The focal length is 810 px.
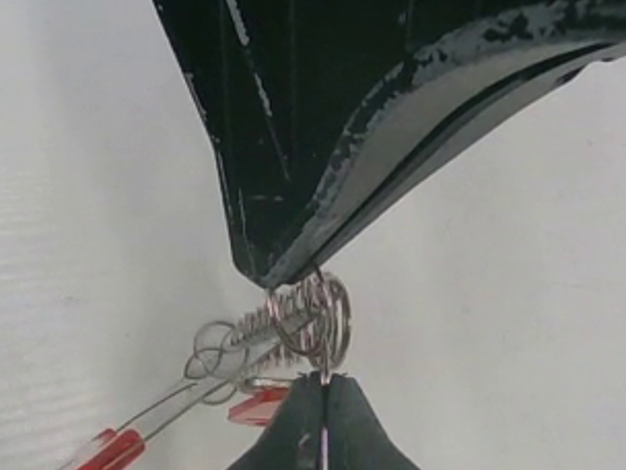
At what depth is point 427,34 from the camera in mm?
94

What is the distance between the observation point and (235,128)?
0.486 feet

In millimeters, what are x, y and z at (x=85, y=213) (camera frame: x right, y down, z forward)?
(-88, -8, 314)

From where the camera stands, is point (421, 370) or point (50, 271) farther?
point (421, 370)

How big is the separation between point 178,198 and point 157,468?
107mm

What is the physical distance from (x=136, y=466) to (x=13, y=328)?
0.222 ft

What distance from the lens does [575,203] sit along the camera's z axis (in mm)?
393

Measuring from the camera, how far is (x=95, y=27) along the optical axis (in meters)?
0.340

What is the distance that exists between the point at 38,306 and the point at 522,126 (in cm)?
24.0

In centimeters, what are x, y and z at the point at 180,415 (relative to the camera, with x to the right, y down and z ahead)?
(-5.0, 6.8, 30.1)

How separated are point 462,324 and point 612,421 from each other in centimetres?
8.7

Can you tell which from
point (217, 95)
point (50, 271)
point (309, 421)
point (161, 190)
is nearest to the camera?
point (309, 421)

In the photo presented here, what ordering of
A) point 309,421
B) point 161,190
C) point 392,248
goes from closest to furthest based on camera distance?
point 309,421, point 161,190, point 392,248

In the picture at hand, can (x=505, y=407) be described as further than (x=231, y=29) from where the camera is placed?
Yes

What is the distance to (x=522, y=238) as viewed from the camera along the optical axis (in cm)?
37.6

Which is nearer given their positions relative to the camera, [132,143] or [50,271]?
[50,271]

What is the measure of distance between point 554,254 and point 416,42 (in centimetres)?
30.3

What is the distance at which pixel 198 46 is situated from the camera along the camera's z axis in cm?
14.2

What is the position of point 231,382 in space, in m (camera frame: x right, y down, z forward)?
(-0.031, 0.057, 0.309)

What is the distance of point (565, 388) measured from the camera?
1.178ft

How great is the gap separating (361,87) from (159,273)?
21.9cm

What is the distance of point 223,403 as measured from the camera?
30.7 cm

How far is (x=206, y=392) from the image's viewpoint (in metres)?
0.306
